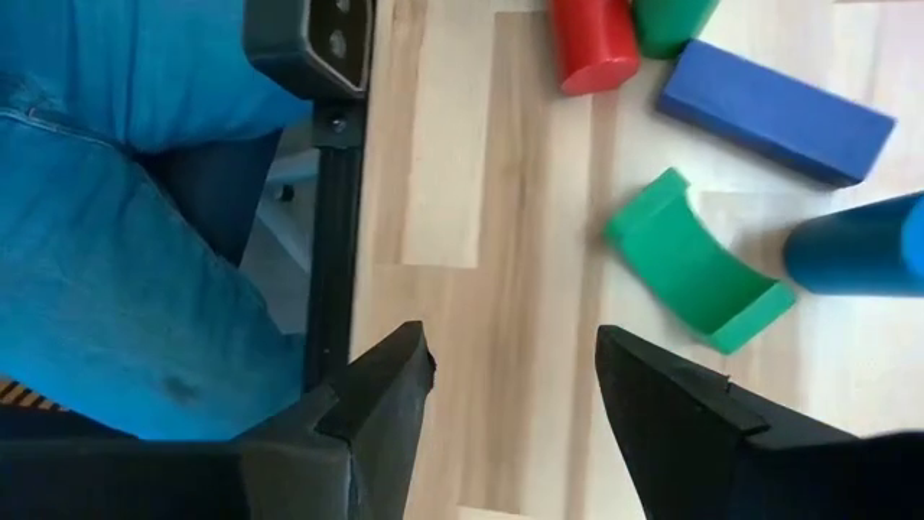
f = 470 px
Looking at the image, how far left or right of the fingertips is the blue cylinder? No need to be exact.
10 centimetres right
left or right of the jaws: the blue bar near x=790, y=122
right
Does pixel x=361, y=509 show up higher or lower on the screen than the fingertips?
lower
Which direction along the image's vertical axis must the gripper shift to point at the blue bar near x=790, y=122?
up
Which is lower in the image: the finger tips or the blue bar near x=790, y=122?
the finger tips
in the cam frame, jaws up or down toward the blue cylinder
up
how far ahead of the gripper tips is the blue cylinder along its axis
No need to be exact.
3 centimetres
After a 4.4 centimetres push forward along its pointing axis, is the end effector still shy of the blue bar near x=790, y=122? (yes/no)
yes
